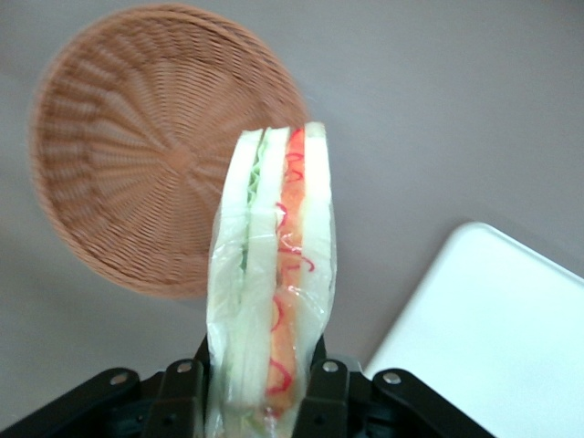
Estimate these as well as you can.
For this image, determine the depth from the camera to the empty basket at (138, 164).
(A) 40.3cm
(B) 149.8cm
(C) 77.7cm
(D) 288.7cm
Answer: (A) 40.3cm
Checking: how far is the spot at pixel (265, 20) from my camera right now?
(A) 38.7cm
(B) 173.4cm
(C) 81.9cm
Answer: (A) 38.7cm
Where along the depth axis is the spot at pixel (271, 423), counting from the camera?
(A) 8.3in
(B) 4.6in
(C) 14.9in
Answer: (B) 4.6in
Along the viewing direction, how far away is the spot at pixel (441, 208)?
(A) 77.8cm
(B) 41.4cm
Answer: (B) 41.4cm
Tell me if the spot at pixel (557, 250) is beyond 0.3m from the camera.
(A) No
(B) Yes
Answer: (B) Yes
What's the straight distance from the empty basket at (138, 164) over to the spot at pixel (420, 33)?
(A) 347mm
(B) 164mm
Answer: (A) 347mm
